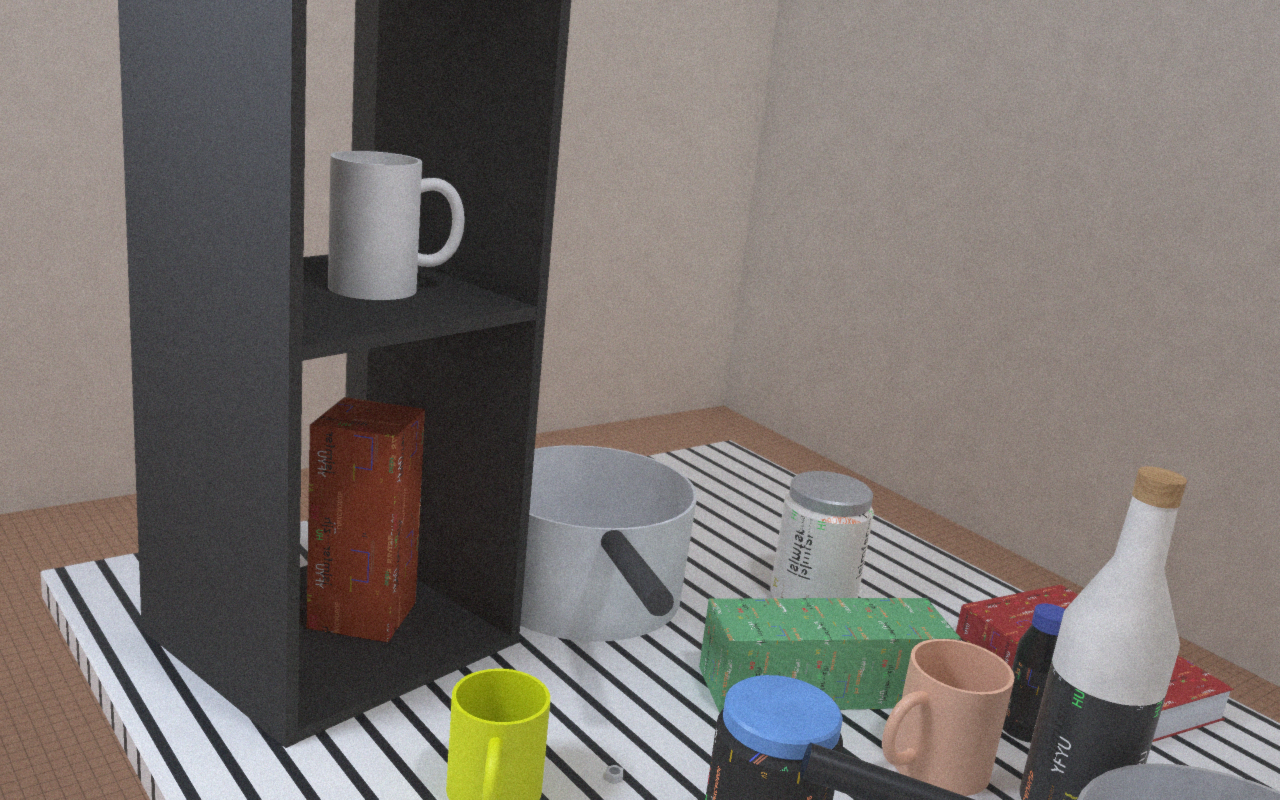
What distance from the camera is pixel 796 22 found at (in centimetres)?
410.7

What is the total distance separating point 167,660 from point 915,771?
0.617 meters

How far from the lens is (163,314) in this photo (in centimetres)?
88.3

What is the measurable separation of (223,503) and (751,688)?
41.4 centimetres

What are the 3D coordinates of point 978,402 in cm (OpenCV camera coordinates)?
(106.3, 0.8, 366.1)

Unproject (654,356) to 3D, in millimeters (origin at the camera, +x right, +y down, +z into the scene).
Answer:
(54, -163, 4362)

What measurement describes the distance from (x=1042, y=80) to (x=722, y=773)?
3.046 m

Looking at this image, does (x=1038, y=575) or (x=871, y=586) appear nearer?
(x=871, y=586)

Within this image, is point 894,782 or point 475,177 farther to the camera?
point 475,177

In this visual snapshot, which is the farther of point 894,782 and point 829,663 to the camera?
point 829,663

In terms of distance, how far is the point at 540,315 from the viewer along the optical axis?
0.952 m

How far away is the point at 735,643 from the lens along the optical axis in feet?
3.157

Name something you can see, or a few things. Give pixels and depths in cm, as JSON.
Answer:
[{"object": "mug", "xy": [948, 717], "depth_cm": 89.0}, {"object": "nut", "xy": [614, 774], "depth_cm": 88.0}]

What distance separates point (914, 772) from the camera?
3.010ft

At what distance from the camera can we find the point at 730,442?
1.602 metres

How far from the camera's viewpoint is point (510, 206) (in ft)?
3.103

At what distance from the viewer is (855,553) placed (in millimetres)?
1134

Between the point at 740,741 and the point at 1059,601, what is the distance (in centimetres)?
55.6
